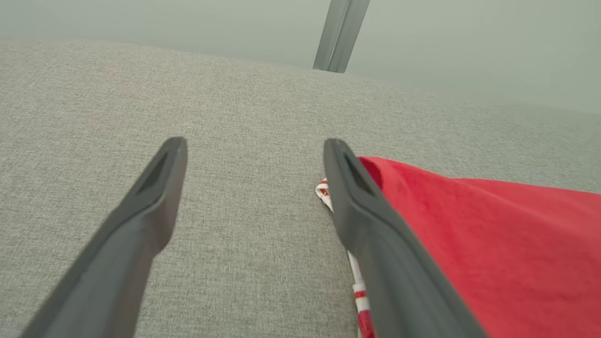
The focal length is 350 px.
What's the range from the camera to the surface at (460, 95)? The camera is 48.2 cm from the surface at (460, 95).
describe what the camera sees Two grey gripper fingers are over a grey textured surface, with a red cloth with white-striped trim lying at the right.
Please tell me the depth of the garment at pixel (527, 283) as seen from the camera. The depth is 21.4 cm.
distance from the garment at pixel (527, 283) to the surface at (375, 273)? ~17.9 cm
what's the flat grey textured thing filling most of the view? a grey fabric-like surface
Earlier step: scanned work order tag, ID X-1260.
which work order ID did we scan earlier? X-1260
